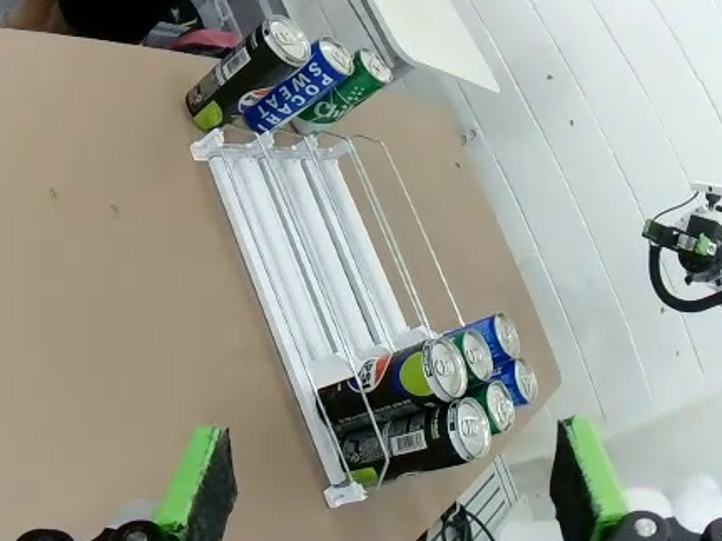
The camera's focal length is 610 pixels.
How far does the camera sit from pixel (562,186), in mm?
1948mm

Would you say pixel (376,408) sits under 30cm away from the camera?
no

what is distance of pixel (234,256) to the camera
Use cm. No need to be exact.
57cm

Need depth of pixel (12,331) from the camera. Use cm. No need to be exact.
37cm

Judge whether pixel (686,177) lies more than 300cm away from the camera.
no

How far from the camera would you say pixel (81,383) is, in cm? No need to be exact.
40cm

